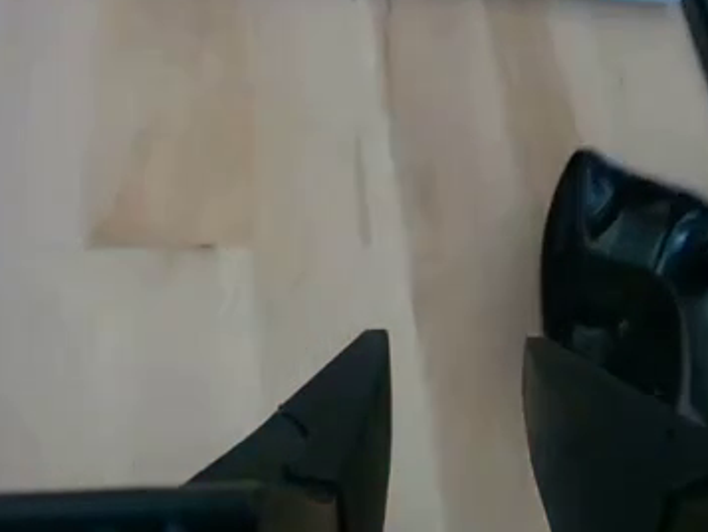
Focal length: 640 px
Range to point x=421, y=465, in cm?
Around 17.7cm.

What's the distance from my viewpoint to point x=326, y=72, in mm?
Around 209mm.

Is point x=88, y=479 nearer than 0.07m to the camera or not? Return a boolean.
False

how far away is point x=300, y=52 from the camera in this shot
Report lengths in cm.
Around 20.9cm.

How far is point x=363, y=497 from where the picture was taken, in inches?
Around 3.0in.

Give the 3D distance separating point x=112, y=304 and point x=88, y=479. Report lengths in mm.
Around 43mm.

